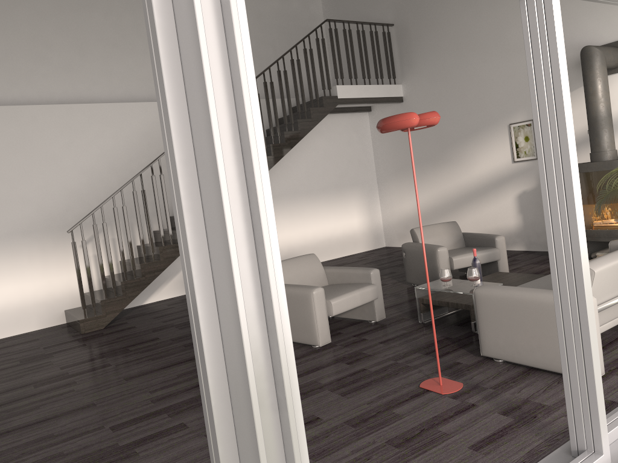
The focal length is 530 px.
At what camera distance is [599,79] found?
6.26 metres

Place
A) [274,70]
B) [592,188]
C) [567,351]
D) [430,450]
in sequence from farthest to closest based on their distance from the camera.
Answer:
[274,70] > [592,188] > [430,450] > [567,351]

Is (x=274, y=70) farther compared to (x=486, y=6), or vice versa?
(x=274, y=70)

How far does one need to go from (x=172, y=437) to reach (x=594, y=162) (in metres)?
5.56

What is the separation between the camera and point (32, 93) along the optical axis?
811 cm

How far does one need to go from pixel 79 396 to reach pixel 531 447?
3384 millimetres

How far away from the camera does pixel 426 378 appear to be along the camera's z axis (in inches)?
145

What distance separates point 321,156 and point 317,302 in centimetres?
555

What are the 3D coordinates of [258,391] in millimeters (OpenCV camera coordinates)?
(-133, 478, 1412)

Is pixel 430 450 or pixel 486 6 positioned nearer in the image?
pixel 430 450

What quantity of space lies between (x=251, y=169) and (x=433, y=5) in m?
8.46

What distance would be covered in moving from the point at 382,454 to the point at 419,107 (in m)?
7.50

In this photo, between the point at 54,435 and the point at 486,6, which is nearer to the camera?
the point at 54,435

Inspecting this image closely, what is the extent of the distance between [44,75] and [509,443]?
26.8 feet

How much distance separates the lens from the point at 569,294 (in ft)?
7.84

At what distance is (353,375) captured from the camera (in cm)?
392

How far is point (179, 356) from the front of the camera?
16.5 ft

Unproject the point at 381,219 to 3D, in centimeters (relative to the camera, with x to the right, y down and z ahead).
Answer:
(145, 18, 1063)

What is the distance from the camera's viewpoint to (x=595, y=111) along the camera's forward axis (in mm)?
6307

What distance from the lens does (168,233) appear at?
7.21 metres

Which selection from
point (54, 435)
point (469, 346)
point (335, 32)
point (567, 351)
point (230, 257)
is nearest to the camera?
point (230, 257)

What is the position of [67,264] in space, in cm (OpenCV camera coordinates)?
(-334, 75, 738)

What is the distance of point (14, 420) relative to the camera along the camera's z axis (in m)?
3.96
